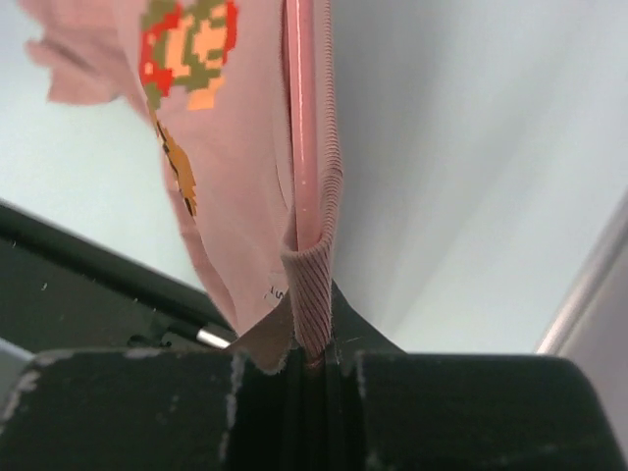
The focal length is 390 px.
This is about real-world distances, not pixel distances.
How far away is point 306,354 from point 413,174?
11.97 inches

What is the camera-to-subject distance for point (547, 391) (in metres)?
0.032

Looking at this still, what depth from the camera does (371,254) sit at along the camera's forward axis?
378 mm

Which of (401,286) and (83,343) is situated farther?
(83,343)

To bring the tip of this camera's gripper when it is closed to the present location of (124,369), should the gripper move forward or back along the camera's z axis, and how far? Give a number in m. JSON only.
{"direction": "back", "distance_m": 0.116}

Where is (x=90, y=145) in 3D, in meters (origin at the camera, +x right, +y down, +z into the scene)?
(-0.235, -0.095, 0.393)

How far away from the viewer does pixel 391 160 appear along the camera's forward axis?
0.358 metres

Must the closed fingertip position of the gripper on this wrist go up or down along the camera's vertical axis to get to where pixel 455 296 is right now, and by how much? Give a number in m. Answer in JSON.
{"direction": "down", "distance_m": 0.041}

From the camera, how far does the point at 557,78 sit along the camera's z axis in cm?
32.8

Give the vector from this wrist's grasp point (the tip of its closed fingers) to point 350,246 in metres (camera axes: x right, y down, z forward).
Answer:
(0.033, -0.008, 0.229)

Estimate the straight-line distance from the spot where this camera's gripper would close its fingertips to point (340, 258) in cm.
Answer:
23.5

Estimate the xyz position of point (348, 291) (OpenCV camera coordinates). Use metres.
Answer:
(0.031, 0.054, 0.389)

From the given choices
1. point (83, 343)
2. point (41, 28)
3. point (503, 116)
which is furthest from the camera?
point (83, 343)

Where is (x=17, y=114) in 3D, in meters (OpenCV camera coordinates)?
(-0.315, -0.129, 0.397)

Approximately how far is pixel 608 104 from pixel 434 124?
14.7 centimetres

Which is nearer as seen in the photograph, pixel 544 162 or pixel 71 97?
pixel 544 162

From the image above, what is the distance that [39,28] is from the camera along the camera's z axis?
1.223 feet

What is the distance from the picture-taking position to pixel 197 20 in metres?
0.255

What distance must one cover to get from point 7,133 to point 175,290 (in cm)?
24.2

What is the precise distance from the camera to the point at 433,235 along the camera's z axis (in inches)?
14.42

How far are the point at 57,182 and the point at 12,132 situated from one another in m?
0.068

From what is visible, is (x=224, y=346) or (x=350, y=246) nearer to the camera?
(x=350, y=246)

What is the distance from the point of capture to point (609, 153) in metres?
0.334

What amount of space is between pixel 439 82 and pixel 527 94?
7.7 centimetres

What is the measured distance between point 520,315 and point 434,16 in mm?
288

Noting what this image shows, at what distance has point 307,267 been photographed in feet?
0.303

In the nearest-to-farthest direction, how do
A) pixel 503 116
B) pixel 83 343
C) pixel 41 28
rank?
1. pixel 503 116
2. pixel 41 28
3. pixel 83 343
